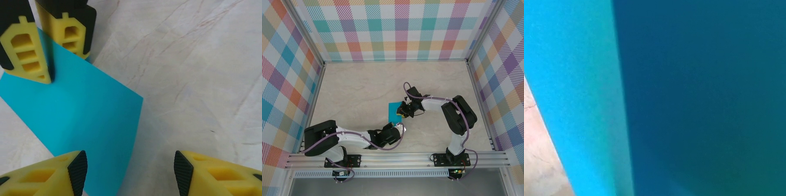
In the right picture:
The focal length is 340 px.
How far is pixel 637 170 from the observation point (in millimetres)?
84

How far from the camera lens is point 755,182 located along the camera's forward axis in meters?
0.079

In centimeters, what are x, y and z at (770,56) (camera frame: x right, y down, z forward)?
(2.1, -0.8, 6.3)

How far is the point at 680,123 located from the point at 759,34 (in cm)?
2.5

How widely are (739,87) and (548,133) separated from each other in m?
0.097

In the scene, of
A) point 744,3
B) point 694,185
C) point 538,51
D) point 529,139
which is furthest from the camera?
point 529,139

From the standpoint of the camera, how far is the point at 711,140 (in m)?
0.075

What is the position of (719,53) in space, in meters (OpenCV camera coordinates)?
(0.012, -0.008, 0.064)

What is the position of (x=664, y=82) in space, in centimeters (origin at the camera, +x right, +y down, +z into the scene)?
(0.2, -0.3, 7.0)

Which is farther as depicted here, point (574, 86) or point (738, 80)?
point (574, 86)

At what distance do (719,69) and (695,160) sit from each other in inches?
0.92

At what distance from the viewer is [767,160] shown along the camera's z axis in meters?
0.075

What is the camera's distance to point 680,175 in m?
0.082

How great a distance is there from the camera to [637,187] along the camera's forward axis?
0.086 metres

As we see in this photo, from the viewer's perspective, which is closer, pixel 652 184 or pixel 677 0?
pixel 677 0

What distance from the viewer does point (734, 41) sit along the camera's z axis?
0.062 metres

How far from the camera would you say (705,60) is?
0.065 meters

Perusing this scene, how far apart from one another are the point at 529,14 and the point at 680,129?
0.057 metres

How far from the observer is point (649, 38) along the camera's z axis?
6.5 centimetres

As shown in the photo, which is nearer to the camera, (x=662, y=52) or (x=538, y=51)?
(x=662, y=52)

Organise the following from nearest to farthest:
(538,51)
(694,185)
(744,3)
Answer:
(744,3)
(694,185)
(538,51)

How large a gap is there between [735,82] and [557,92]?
6.3 cm
